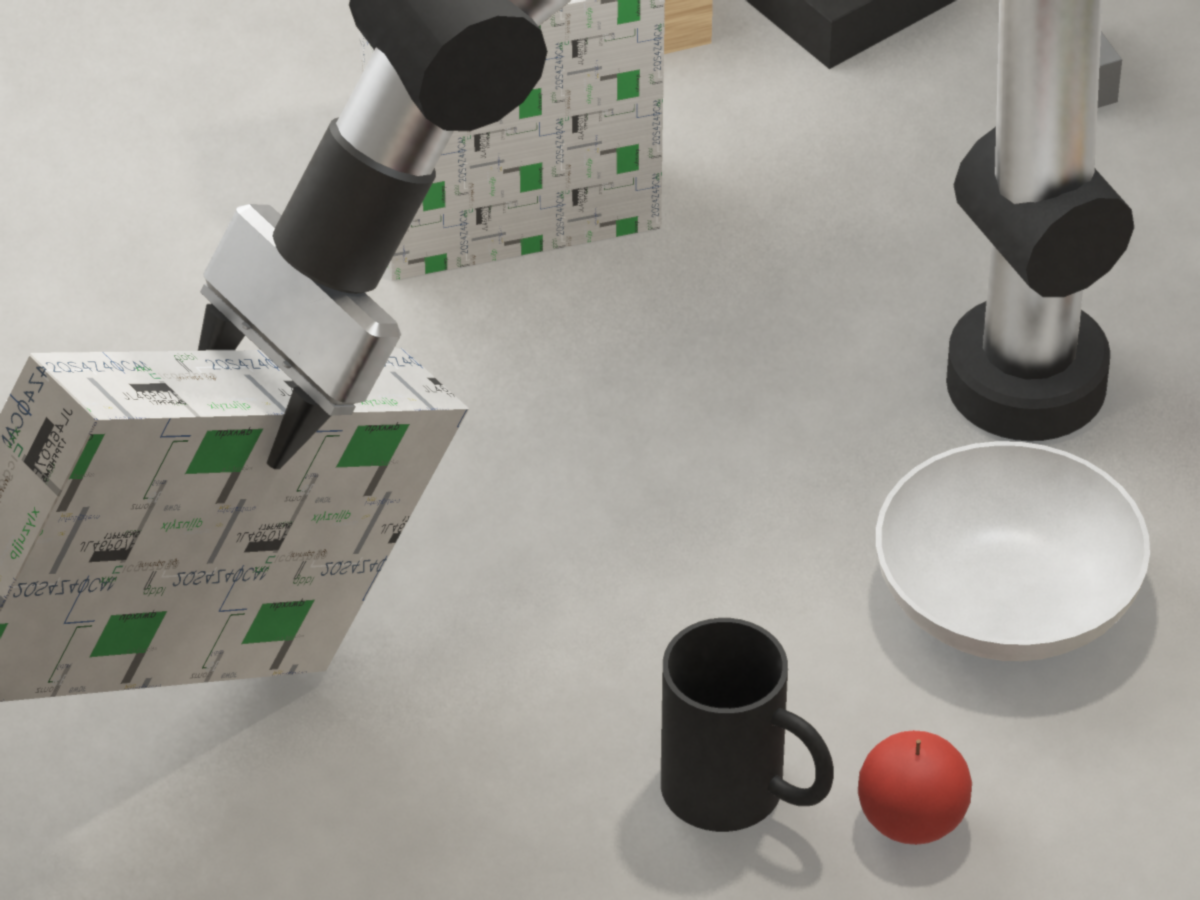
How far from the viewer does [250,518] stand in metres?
2.465

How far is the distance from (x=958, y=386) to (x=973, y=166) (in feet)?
0.482

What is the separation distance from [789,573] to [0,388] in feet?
1.569

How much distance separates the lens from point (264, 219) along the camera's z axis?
2.429m

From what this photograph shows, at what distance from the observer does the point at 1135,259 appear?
2.849 metres

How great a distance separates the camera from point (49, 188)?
2.890 meters

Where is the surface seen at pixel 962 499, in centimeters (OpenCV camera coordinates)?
(20.5, 2.8, 268.9)

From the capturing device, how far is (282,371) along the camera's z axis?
2471mm

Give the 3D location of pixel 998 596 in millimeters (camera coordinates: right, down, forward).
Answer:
(223, 82, 2659)

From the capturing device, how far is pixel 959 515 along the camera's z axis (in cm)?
268.8

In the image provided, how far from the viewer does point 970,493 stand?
8.824 feet

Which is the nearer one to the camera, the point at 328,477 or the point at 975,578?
the point at 328,477

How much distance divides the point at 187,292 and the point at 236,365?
0.387 meters

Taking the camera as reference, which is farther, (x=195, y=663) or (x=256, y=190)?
(x=256, y=190)

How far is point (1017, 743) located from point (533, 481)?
329 mm

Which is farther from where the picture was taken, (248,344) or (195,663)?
(248,344)

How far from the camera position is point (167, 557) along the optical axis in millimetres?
2435
